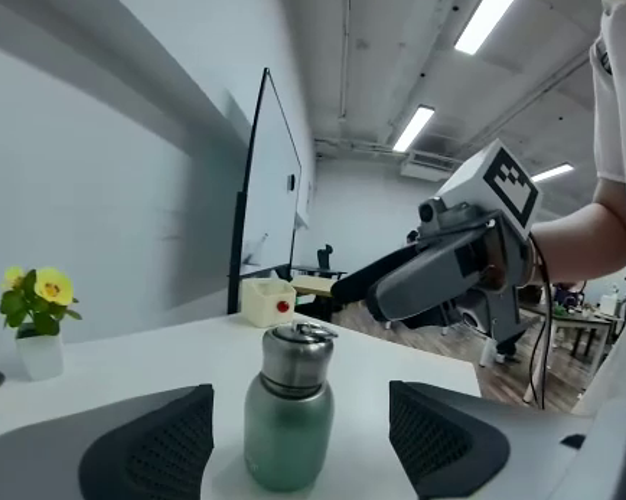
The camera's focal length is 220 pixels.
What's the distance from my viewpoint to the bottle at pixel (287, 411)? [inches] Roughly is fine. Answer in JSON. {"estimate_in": 5}
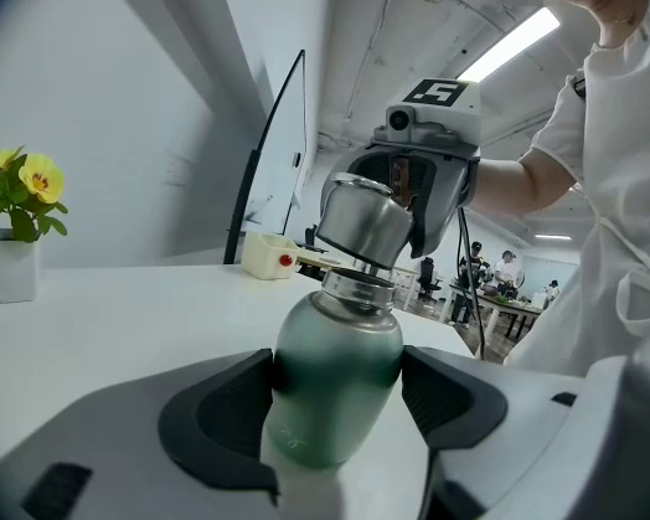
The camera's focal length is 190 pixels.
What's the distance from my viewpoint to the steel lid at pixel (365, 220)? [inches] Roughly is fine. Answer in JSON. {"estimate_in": 3}
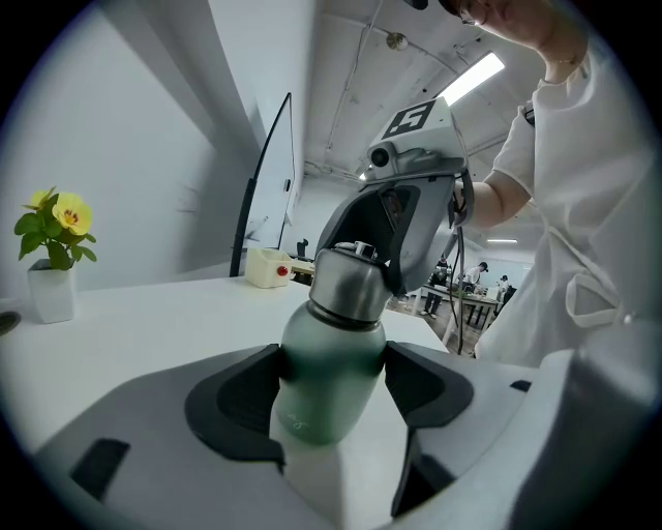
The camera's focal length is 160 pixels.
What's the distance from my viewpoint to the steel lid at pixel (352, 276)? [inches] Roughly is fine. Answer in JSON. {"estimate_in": 3}
